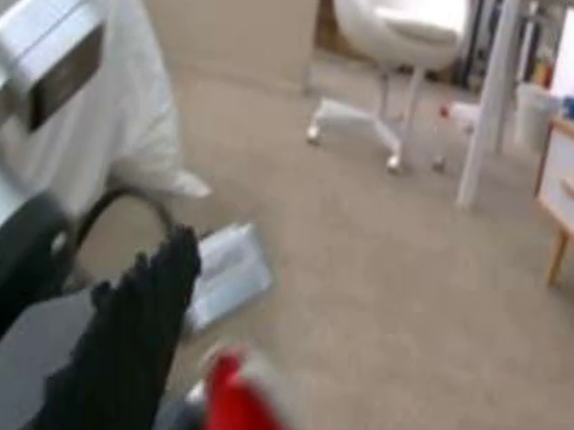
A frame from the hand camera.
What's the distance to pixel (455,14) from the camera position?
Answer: 279 centimeters
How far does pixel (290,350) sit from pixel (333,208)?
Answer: 87 centimeters
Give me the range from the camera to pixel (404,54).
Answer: 269 centimeters
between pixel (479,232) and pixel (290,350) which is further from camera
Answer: pixel (479,232)
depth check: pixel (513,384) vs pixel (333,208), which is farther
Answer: pixel (333,208)
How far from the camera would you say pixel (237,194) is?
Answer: 208 centimeters
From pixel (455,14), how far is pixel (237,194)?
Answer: 125 centimeters
